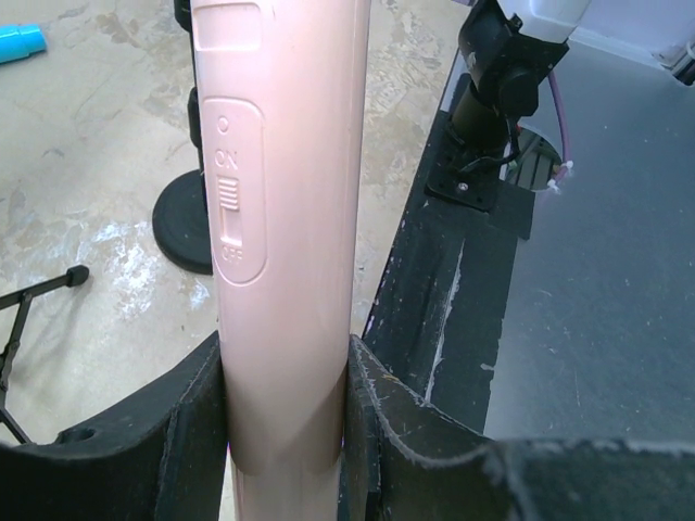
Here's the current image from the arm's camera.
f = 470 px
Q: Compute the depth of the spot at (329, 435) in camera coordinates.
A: The camera is separated from the spot at (329, 435) by 0.120 m.
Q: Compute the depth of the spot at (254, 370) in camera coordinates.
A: The camera is separated from the spot at (254, 370) by 0.106 m.
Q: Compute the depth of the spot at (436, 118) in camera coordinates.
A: The camera is separated from the spot at (436, 118) by 0.547 m.
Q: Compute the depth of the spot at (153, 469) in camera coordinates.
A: The camera is separated from the spot at (153, 469) by 0.066 m.
